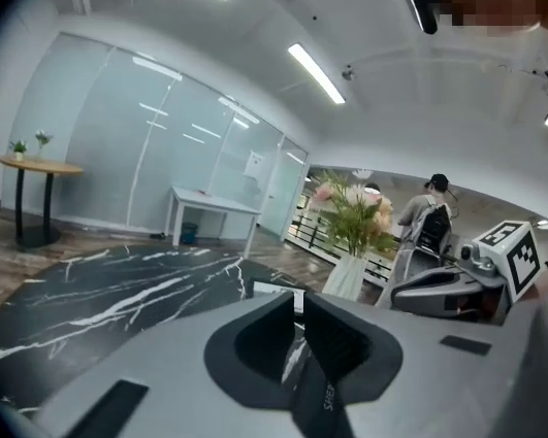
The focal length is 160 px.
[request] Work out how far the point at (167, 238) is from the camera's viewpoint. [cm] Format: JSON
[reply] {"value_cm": 220.5}
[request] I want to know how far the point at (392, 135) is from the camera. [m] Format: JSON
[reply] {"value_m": 2.302}
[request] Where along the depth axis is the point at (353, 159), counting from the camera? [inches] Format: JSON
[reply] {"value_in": 114.2}
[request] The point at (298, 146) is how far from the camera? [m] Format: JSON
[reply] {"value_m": 3.429}
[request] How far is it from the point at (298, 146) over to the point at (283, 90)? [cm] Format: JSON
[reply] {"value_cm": 129.4}
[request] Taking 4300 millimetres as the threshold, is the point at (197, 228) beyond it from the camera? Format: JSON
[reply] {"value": false}
